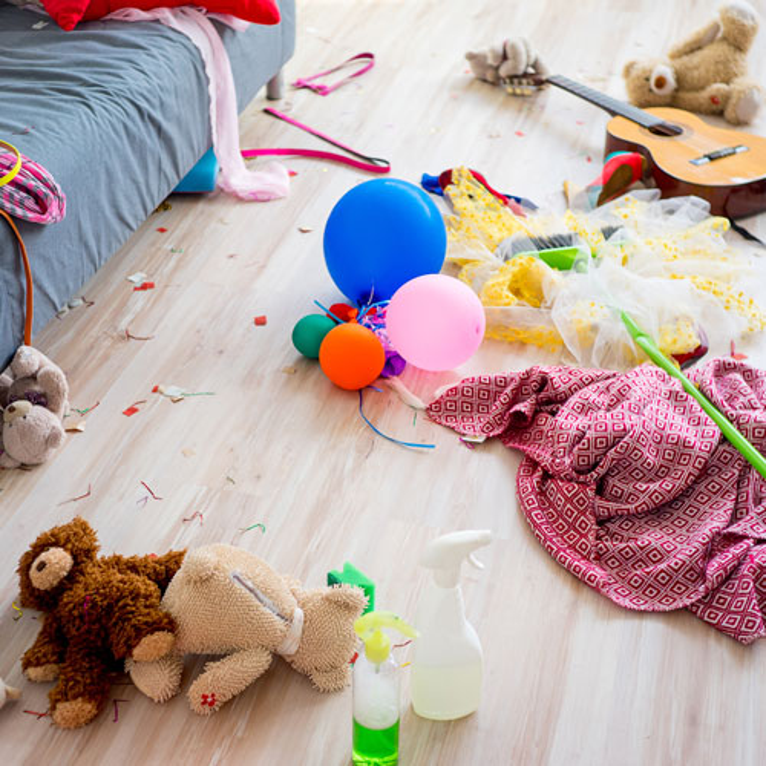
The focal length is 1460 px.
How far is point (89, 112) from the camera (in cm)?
268.8
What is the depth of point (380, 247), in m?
2.658
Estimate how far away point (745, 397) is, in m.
2.512
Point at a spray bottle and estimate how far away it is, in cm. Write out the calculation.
Location: (448, 633)
Endpoints: (441, 719), (454, 532)
Span in pixels = sqrt((454 - 441)^2 + (719 - 532)^2) = 187 px
Actual span: about 26.0 cm
Distance from the camera = focal length * actual span / span in pixels = 1460 * 26.0 / 187 = 203.0 cm
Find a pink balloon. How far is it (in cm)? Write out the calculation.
Location: (435, 322)
Endpoints: (389, 305), (481, 339)
Span in pixels = sqrt((481 - 389)^2 + (339 - 305)^2) = 98 px
Actual span: about 17.1 cm
Distance from the camera = focal length * actual span / span in pixels = 1460 * 17.1 / 98 = 254.8 cm
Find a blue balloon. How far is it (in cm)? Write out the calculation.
Location: (383, 239)
Endpoints: (333, 281), (431, 199)
Span in pixels = sqrt((431 - 333)^2 + (281 - 199)^2) = 128 px
Actual span: about 23.2 cm
Distance from the camera = focal length * actual span / span in pixels = 1460 * 23.2 / 128 = 264.6 cm
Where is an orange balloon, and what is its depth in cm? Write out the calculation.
Location: (351, 356)
Endpoints: (327, 334), (376, 377)
Span in pixels = sqrt((376 - 327)^2 + (377 - 334)^2) = 65 px
Actual span: about 11.4 cm
Distance from the camera = focal length * actual span / span in pixels = 1460 * 11.4 / 65 = 256.1 cm
